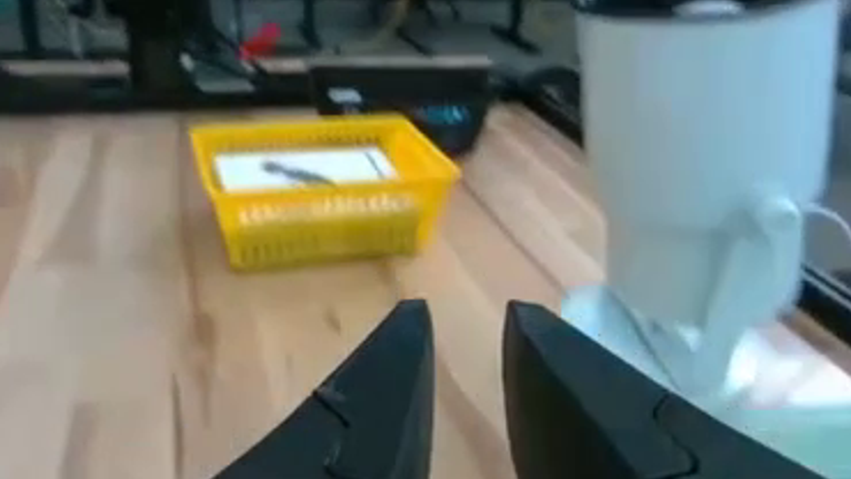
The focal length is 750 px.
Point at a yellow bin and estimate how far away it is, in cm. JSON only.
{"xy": [313, 224], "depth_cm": 44.2}
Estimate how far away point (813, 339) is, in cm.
41.9
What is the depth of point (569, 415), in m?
0.075
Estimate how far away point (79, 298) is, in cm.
41.1
